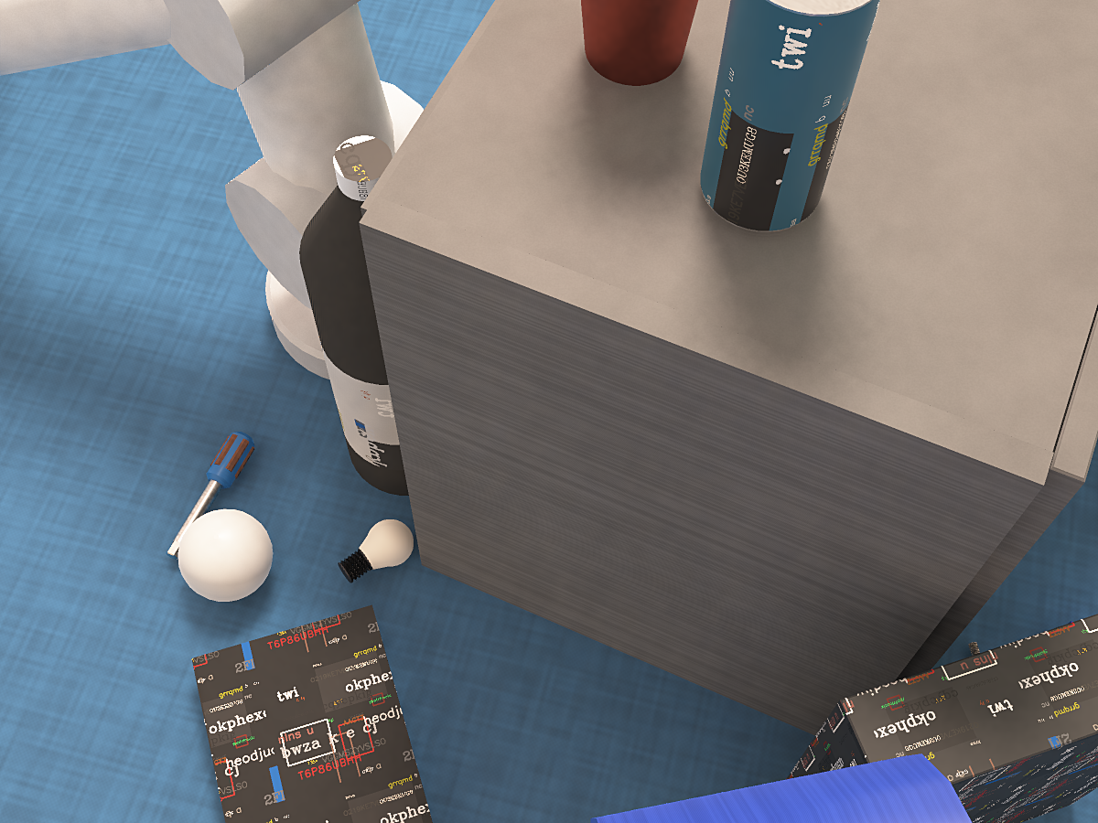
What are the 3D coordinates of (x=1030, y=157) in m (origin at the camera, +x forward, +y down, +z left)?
(0.605, -0.113, -0.215)

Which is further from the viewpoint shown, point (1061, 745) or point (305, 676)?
point (305, 676)

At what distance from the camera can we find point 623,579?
787 millimetres

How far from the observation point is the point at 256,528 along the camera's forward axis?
2.888ft

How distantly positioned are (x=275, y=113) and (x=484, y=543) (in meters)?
0.287

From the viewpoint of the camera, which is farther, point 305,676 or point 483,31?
point 305,676

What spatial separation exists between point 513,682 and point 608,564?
0.482 ft

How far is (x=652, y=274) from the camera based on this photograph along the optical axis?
1.877ft

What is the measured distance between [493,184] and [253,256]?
49.1cm

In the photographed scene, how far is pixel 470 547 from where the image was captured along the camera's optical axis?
85.1cm

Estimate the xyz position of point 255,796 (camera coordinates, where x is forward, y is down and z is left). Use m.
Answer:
(0.815, 0.232, 0.176)

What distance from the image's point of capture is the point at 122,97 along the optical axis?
3.664ft

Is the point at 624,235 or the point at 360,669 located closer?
the point at 624,235

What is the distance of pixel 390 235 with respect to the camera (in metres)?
0.581

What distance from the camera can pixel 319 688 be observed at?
33.37 inches

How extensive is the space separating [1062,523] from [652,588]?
13.33 inches

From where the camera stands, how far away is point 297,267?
0.886 meters
